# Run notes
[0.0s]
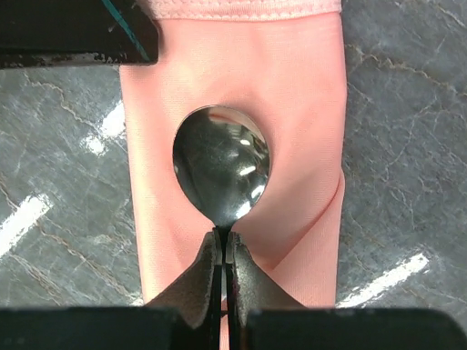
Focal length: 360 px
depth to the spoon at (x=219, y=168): 131 mm.
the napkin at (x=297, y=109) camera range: 130 mm.
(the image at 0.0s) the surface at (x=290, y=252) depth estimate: 141 mm.
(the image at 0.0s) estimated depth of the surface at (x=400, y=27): 129 mm.
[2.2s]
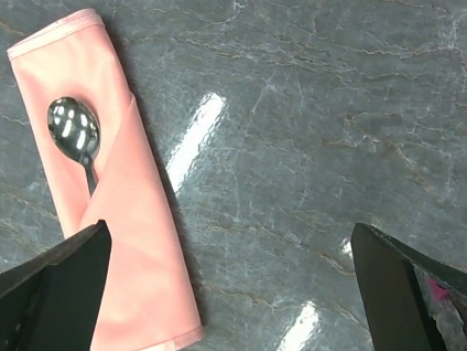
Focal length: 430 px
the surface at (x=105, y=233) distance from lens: 146 mm.
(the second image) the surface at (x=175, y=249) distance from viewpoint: 303 mm.
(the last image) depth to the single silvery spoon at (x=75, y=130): 306 mm.
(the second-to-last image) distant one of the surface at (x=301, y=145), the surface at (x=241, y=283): The surface at (x=301, y=145).
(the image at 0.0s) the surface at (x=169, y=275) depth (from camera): 150 mm.
